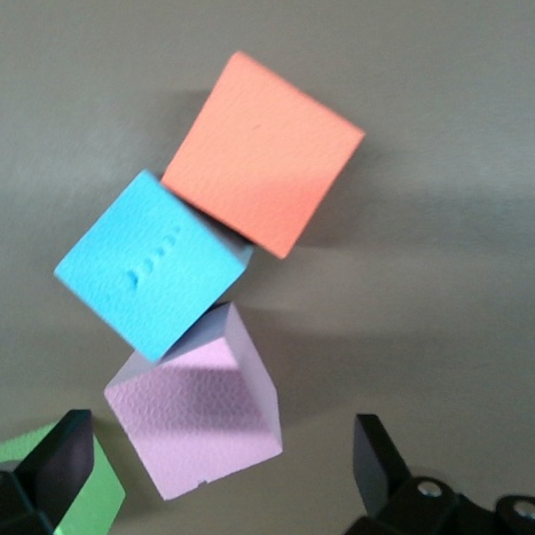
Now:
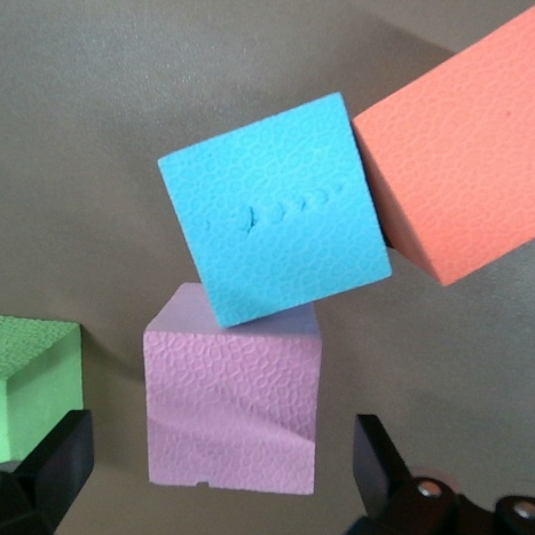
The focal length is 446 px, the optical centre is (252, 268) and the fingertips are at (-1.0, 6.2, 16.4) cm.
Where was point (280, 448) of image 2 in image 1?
[238, 430]
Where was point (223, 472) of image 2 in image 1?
[210, 467]
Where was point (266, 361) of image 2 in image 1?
[195, 371]
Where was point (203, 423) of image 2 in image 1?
[176, 437]
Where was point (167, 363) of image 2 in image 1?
[130, 406]
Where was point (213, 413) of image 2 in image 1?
[180, 426]
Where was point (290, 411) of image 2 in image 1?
[231, 399]
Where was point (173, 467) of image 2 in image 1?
[173, 481]
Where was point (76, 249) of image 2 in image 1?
[52, 356]
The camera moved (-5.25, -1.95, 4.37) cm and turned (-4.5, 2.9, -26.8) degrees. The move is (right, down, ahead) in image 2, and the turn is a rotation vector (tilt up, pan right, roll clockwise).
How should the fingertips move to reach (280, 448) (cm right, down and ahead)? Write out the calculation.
Same point in image 1: (238, 430)
Lens distortion: small
Without the rotation = (238, 430) rotated by (4.5, -2.9, 26.8) degrees = (154, 365)
Parallax in x = 154 - 280 = -126 px
Pixels from centre = 154 - 252 = -98 px
Depth = (focal length * move right - pixels from centre * move ahead) / parallax = (446 * (-5.25) - (-98) * 4.37) / (-126) = (-2341.5 - (-428.26)) / (-126) = -1913.24 / (-126) = 15.2 cm
Right of the camera = (x - centre x) * depth / focal length = (280 - 252) * 15.2 / 446 = 1.0 cm
Down from the camera = (y - centre y) * depth / focal length = (448 - 268) * 15.2 / 446 = 6.1 cm
Offset = (right, down, depth) - fingertips = (1.0, 6.1, 15.2) - (-1.0, 6.2, 16.4) = (2.0, -0.1, -1.2) cm
Is that point where the fingertips would close? yes
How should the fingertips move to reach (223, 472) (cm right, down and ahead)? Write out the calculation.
Same point in image 1: (210, 467)
Lens distortion: small
Without the rotation = (210, 467) rotated by (4.5, -2.9, 26.8) degrees = (113, 385)
Parallax in x = 113 - 223 = -110 px
Pixels from centre = 113 - 252 = -139 px
Depth = (focal length * move right - pixels from centre * move ahead) / parallax = (446 * (-5.25) - (-139) * 4.37) / (-110) = (-2341.5 - (-607.43)) / (-110) = -1734.07 / (-110) = 15.8 cm
Right of the camera = (x - centre x) * depth / focal length = (223 - 252) * 15.8 / 446 = -1.0 cm
Down from the camera = (y - centre y) * depth / focal length = (472 - 268) * 15.8 / 446 = 7.2 cm
Offset = (right, down, depth) - fingertips = (-1.0, 7.2, 15.8) - (-1.0, 6.2, 16.4) = (0.0, 1.0, -0.6) cm
Is that point where the fingertips would close? yes
